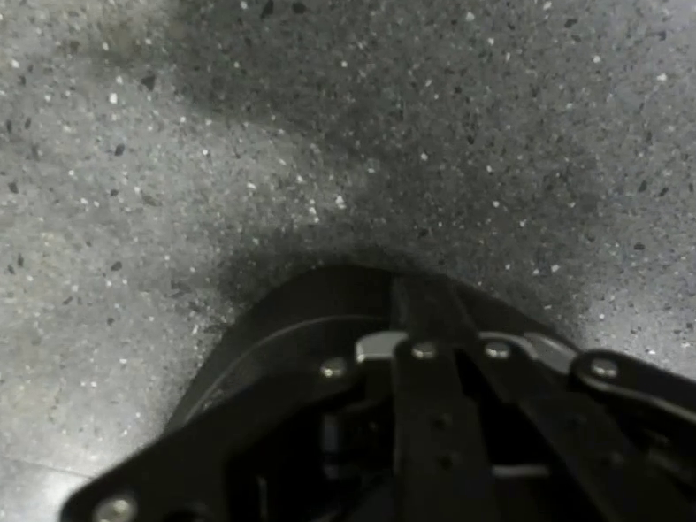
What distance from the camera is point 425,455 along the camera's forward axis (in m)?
0.092

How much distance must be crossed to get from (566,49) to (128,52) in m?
0.136

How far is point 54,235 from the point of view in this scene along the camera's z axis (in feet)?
0.751

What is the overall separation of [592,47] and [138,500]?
18.5cm

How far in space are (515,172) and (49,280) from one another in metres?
0.174

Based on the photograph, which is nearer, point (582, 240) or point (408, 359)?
point (408, 359)

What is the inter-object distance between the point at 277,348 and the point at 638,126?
0.137 m

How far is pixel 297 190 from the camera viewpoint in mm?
224

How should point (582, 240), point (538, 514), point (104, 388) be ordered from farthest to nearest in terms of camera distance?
point (104, 388) → point (582, 240) → point (538, 514)

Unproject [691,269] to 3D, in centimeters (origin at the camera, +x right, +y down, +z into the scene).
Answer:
(12.4, 0.3, 24.6)

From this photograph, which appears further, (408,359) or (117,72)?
(117,72)

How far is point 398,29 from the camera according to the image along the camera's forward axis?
199 mm

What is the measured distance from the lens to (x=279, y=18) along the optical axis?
196 millimetres

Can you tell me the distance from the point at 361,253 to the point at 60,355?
129 mm

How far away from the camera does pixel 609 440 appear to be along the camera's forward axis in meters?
0.097

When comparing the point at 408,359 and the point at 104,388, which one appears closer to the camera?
the point at 408,359

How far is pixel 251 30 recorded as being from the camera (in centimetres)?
19.7

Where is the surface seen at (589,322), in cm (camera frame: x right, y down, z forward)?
(9.2, 2.4, 25.6)

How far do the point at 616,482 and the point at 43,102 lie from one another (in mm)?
195

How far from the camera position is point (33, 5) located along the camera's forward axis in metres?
0.190

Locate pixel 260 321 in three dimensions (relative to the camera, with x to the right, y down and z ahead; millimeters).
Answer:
(-30, 21, 223)

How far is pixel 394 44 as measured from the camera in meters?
0.201

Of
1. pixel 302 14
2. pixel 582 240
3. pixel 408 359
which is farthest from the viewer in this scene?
pixel 582 240
